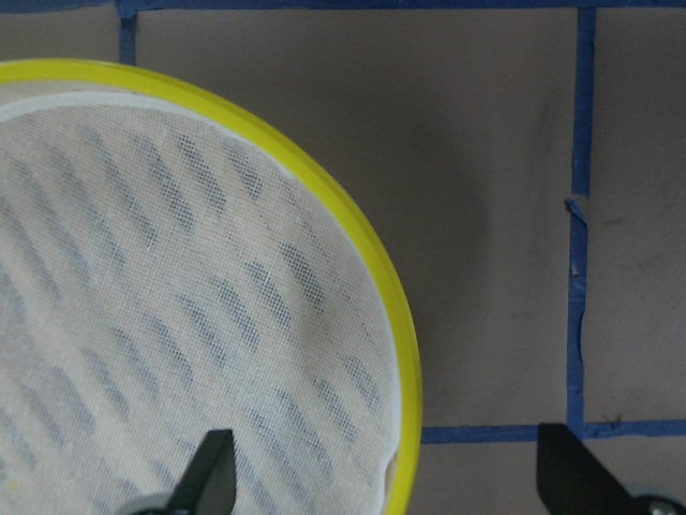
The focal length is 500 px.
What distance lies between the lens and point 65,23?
0.838 feet

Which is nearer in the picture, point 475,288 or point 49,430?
point 49,430

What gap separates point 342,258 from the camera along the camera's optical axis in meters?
0.184

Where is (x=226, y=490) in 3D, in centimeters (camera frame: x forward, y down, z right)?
(13.8, 6.4, -3.3)

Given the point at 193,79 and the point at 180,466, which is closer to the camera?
the point at 180,466

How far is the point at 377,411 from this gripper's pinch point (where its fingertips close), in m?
0.028

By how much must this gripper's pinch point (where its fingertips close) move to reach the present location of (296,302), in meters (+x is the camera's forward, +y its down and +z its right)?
(0.038, -0.040, -0.031)

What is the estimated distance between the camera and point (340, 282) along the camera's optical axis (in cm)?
18.8

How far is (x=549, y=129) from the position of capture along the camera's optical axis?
26.7 centimetres

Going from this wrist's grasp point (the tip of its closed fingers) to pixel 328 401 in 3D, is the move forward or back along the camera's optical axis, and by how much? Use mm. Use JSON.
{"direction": "forward", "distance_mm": 39}

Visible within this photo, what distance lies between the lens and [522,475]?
11.35 inches

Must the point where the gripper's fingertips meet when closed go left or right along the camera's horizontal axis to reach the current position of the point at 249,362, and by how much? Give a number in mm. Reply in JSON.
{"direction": "left", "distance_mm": 51}

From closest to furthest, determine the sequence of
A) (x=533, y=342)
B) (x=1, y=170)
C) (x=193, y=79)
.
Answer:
1. (x=1, y=170)
2. (x=193, y=79)
3. (x=533, y=342)

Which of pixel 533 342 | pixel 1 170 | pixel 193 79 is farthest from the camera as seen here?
pixel 533 342

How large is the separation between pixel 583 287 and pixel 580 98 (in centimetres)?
10.2

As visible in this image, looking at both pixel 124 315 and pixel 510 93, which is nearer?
pixel 124 315

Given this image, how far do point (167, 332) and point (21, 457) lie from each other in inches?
3.07

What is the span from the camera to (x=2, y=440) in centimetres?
20.2

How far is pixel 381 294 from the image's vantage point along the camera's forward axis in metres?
0.162

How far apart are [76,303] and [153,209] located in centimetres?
5.1

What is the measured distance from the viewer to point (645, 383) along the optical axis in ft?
0.931

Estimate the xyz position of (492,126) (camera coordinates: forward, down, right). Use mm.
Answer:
(266, -70, 79)

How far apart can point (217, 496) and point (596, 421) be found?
0.787 feet

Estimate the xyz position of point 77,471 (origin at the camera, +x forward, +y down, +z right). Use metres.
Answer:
(0.206, 0.089, -0.111)

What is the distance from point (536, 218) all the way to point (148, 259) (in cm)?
19.8

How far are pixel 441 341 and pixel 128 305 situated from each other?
16.3 centimetres

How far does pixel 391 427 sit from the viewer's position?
182 mm
